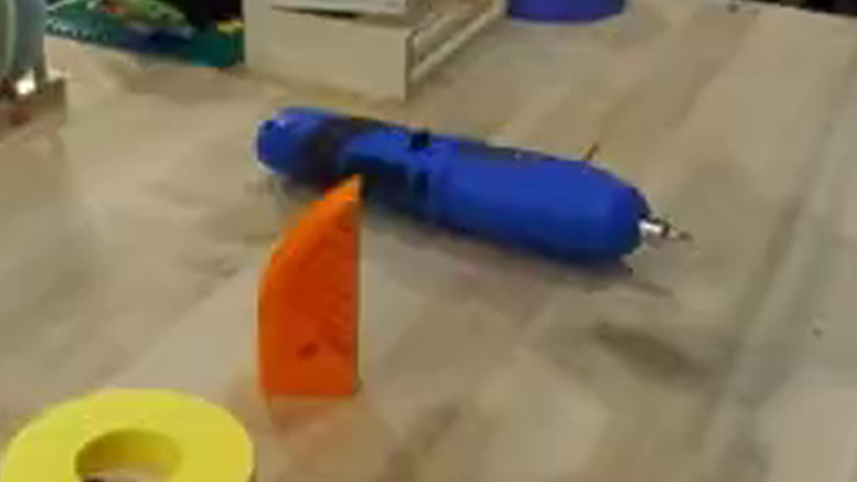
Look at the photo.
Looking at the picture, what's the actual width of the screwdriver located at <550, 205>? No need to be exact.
about 2 inches
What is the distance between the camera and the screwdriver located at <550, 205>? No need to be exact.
about 22 inches
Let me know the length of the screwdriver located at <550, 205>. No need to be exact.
about 9 inches
